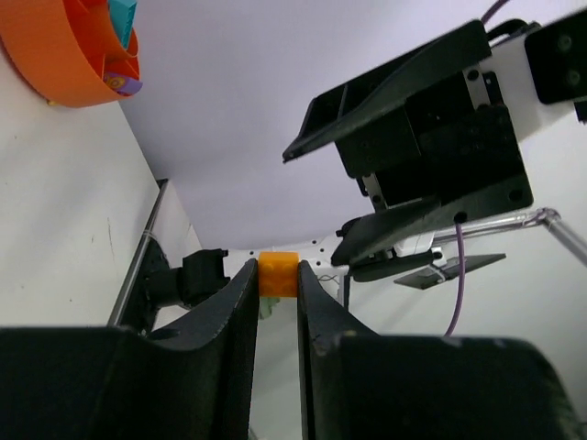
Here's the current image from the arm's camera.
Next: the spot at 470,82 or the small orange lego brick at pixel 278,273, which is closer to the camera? the small orange lego brick at pixel 278,273
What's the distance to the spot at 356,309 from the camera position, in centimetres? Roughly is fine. approximately 110 centimetres
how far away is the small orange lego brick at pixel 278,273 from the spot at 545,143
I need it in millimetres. approximately 853 millimetres
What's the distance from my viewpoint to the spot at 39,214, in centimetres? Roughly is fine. approximately 40 centimetres
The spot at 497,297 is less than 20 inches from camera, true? no
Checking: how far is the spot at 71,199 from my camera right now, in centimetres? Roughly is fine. approximately 46 centimetres
